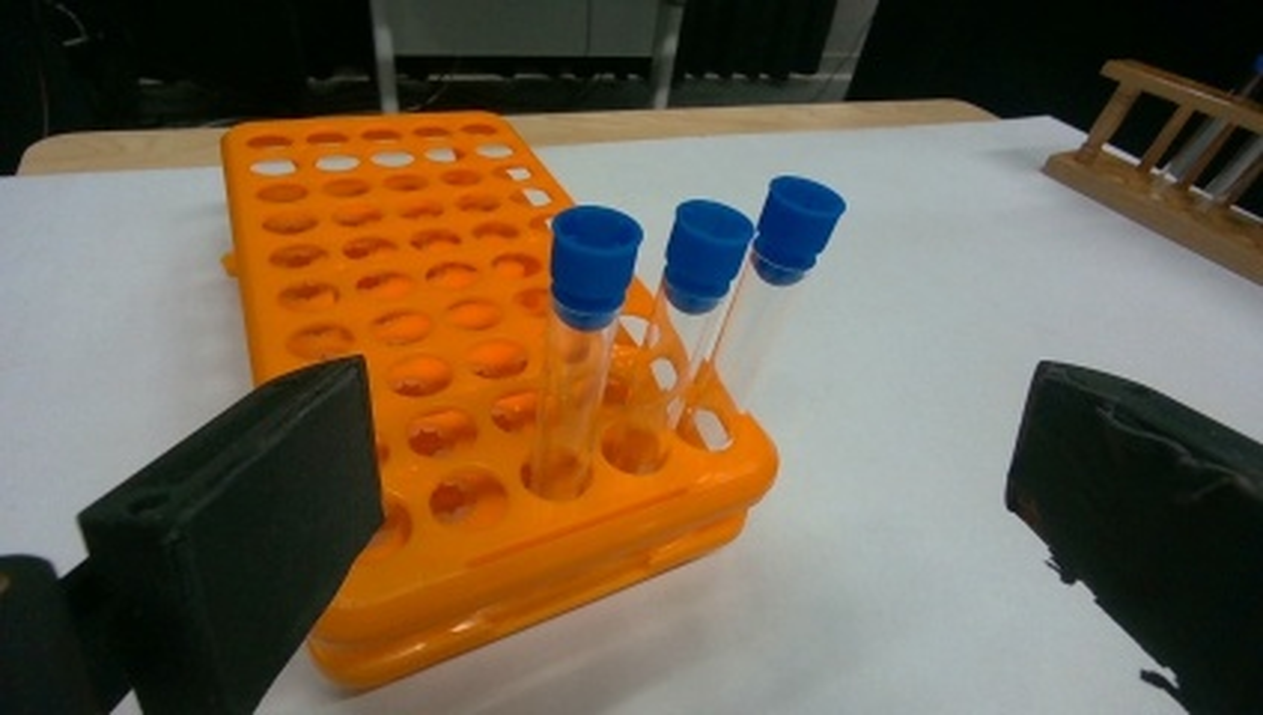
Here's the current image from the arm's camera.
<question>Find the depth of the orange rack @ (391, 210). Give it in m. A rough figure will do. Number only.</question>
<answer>0.24</answer>
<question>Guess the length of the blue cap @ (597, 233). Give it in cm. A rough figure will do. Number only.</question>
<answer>2</answer>
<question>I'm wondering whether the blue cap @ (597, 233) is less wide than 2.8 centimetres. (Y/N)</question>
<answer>Y</answer>
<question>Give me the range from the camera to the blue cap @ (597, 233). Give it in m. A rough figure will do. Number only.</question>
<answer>0.12</answer>
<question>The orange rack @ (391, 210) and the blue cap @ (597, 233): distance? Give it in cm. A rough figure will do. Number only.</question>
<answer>15</answer>
